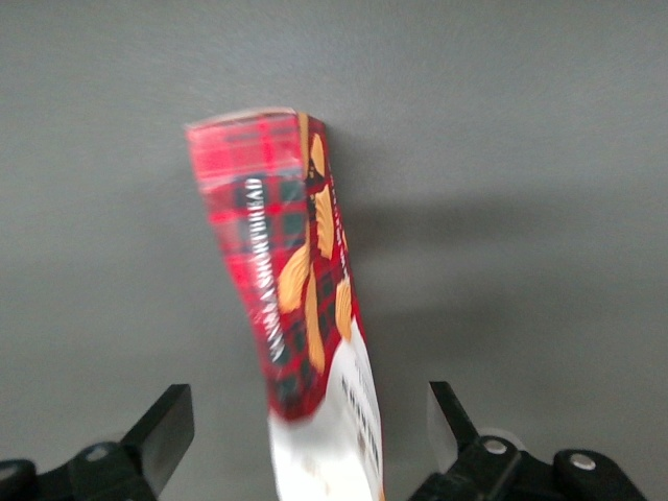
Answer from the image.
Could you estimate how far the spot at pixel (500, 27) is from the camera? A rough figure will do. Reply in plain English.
That's 226 mm.
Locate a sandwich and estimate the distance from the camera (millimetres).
I don't see any sandwich in this image.
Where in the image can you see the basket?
I'd need a view that shows the basket, and this one doesn't.
